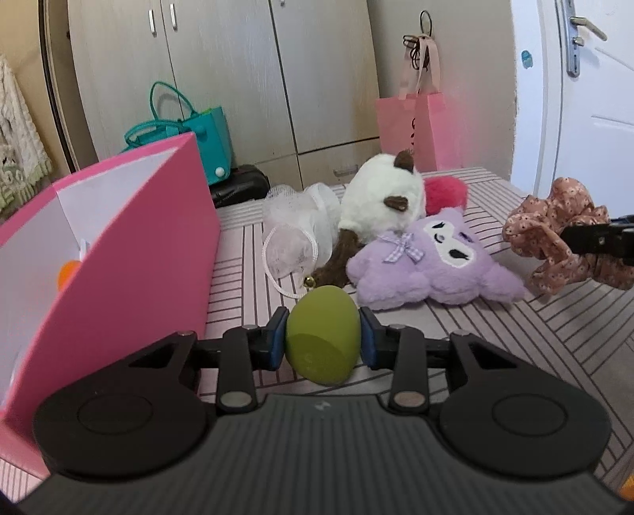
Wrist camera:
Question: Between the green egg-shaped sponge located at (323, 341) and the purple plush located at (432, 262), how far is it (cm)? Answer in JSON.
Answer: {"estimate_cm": 9.4}

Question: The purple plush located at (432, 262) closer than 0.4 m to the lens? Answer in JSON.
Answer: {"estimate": true}

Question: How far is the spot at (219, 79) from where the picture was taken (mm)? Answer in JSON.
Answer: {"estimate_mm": 810}

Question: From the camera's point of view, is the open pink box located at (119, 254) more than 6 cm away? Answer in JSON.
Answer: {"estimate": true}

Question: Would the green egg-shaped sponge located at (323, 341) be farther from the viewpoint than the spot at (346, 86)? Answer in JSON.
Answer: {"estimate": false}

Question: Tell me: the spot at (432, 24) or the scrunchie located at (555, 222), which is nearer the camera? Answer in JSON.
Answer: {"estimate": "scrunchie located at (555, 222)"}

